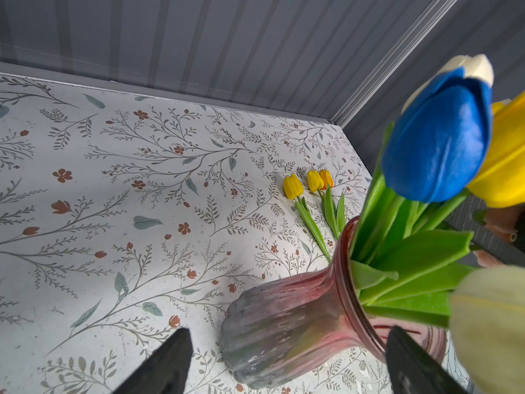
How wide is the blue tulip at x=436, y=149 where the fingers would close on it? Tell me briefly. -> About 1.2 inches across.
How far away does the blue tulip at x=436, y=149 sit from the point where this was shot? Tell me briefly. -> 2.9 inches, roughly.
